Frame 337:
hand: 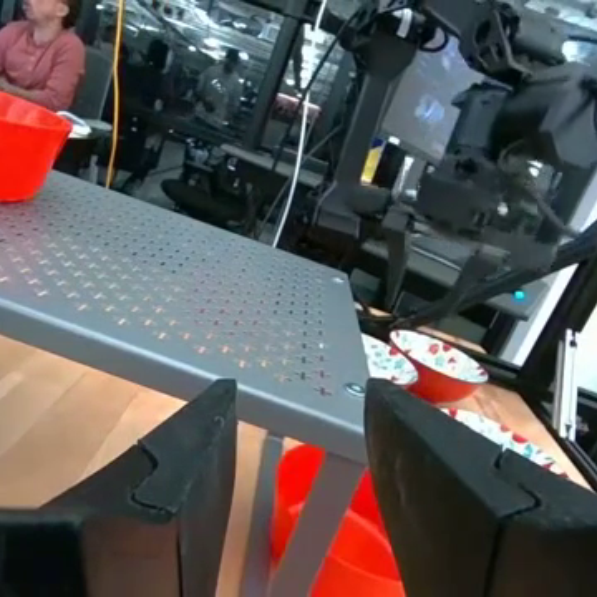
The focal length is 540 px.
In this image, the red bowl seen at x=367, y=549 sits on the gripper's right.
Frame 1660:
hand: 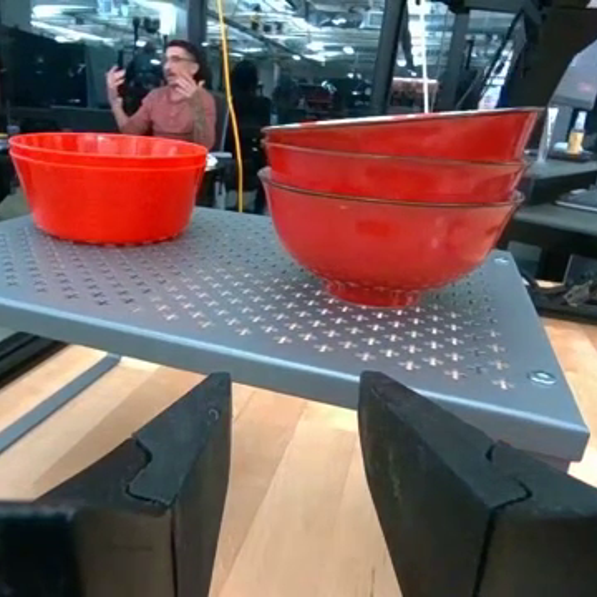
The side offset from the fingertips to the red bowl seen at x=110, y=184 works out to nine centimetres left.
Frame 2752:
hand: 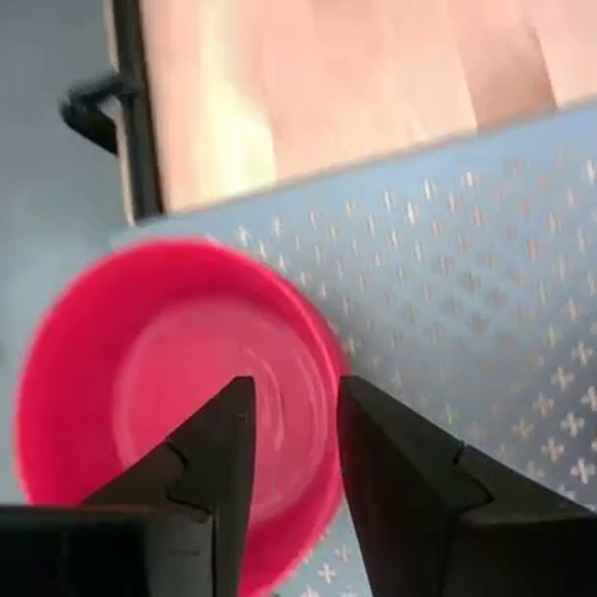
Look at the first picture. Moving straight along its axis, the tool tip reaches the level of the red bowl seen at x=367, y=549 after seventeen centimetres.
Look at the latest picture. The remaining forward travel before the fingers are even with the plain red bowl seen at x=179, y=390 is eleven centimetres.
